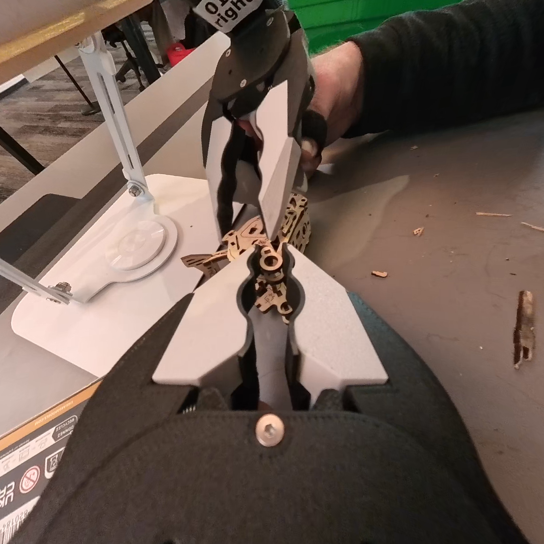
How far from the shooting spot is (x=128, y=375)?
0.064 meters

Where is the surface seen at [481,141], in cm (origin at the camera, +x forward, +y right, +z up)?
(25.3, 23.2, 14.5)

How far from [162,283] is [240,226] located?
0.310 ft

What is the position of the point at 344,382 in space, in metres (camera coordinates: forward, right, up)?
(0.062, 0.020, -0.030)

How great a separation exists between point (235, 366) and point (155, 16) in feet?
9.488

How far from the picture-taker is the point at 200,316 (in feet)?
0.272

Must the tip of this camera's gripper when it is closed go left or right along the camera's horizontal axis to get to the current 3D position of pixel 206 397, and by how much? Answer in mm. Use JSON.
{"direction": "left", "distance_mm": 17}

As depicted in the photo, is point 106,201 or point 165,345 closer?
point 165,345

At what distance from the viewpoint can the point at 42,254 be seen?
26.2cm

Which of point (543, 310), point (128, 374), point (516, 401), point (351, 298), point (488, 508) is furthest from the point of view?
point (543, 310)

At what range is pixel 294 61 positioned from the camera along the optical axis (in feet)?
0.481

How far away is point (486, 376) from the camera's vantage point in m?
0.141

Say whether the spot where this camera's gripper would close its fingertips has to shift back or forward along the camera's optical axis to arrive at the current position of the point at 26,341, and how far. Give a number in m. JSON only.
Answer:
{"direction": "forward", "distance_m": 0.052}

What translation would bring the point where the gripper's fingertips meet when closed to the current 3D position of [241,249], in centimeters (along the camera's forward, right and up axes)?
(0.8, -2.1, 0.0)

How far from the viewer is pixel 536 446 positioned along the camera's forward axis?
0.400 feet

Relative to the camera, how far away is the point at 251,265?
0.115m

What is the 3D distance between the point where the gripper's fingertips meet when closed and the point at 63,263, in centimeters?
23.9

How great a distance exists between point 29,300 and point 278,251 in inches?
9.99

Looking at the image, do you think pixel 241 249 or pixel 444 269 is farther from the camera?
pixel 444 269

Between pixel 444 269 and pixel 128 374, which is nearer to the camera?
pixel 128 374

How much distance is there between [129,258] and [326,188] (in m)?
0.215

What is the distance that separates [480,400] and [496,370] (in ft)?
0.076

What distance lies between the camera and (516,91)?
9.42 inches

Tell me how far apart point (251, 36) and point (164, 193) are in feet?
0.593

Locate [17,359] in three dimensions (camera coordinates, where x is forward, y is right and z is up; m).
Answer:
(0.196, -0.218, -0.075)

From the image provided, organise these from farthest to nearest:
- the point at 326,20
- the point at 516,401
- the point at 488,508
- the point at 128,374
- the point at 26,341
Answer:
the point at 326,20
the point at 26,341
the point at 516,401
the point at 128,374
the point at 488,508

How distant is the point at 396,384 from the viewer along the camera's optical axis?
6.2cm
